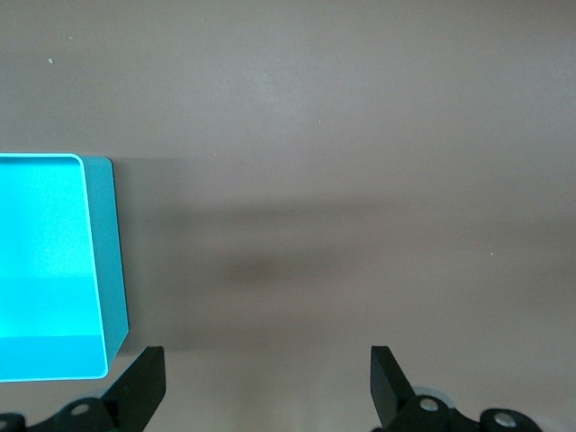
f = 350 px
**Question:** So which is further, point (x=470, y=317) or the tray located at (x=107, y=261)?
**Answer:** point (x=470, y=317)

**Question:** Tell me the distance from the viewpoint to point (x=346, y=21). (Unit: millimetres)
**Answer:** roughly 501mm

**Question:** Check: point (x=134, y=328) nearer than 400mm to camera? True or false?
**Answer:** false

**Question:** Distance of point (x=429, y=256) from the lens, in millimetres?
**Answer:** roughly 594mm

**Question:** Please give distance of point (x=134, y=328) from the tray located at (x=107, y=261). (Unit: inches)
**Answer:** roughly 6.2in

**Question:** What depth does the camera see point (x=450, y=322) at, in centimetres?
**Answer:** roughly 62.6cm

